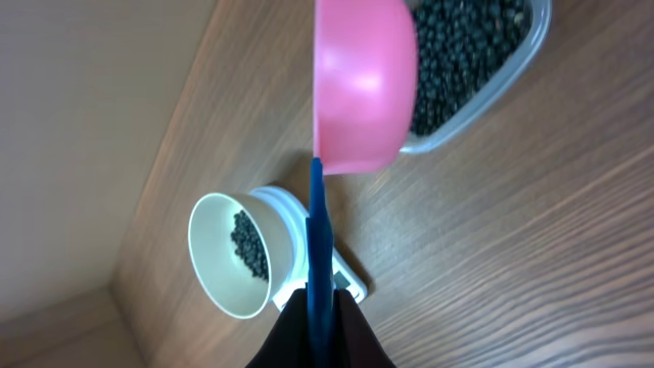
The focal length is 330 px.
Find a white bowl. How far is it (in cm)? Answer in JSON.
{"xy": [239, 292], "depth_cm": 47.2}
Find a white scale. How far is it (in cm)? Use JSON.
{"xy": [282, 200], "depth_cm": 45.5}
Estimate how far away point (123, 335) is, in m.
0.961
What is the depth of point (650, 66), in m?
0.242
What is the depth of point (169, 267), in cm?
74.7
